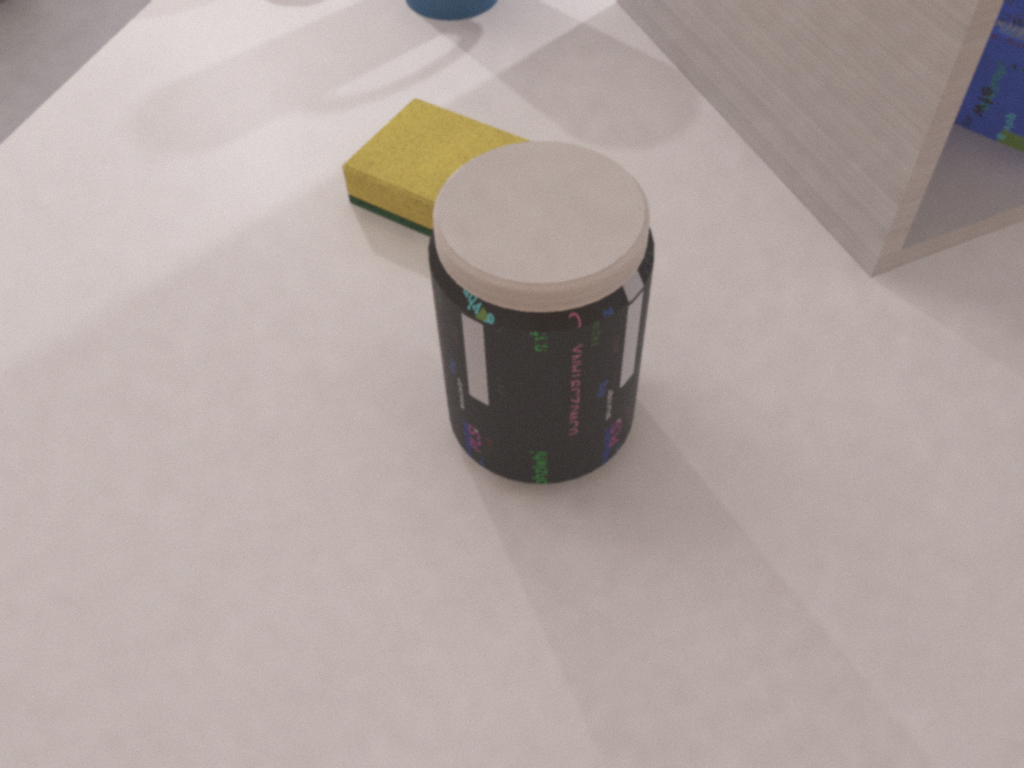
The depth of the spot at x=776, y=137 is 21.9 inches.
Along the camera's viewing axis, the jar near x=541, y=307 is 13.7 inches out.
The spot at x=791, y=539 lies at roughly 16.8 inches from the camera.
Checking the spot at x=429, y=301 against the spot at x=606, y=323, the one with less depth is the spot at x=606, y=323.
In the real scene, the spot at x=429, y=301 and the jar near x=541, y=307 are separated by 7.0 inches, point to point.
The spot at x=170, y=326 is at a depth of 20.1 inches.
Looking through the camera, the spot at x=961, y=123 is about 22.4 inches away.
